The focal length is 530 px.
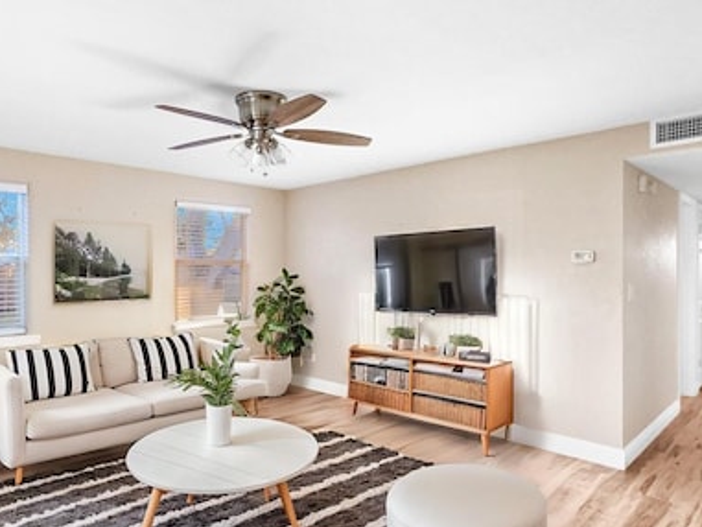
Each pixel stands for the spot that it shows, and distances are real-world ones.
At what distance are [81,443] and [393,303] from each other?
304cm

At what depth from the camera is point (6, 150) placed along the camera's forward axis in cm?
412

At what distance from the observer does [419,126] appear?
3.90 m

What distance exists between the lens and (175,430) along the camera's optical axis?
3141 millimetres

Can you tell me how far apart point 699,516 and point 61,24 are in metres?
4.21

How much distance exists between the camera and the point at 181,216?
5396 mm

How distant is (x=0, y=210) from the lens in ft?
13.4

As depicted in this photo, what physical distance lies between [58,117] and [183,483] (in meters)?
2.55

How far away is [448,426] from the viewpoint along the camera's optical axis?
4604 millimetres

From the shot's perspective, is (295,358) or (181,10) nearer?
(181,10)

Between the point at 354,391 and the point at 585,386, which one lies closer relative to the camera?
the point at 585,386

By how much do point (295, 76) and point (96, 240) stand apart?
9.22ft

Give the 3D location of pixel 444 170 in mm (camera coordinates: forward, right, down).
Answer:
(5076, 825, -829)

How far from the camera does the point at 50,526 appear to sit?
8.66 feet

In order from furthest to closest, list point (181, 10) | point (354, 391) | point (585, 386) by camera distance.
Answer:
point (354, 391) > point (585, 386) > point (181, 10)

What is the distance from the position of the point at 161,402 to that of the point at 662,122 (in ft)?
13.3

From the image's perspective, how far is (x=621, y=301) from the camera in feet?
13.2

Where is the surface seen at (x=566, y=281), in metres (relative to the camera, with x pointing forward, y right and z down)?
(4.30, 1.63, 0.16)

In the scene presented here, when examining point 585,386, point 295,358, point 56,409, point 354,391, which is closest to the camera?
point 56,409

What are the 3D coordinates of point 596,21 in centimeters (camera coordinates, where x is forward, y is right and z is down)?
(244, 100, -100)

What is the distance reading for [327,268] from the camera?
6.06 m

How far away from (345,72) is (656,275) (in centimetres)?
341

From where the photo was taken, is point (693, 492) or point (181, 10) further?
point (693, 492)
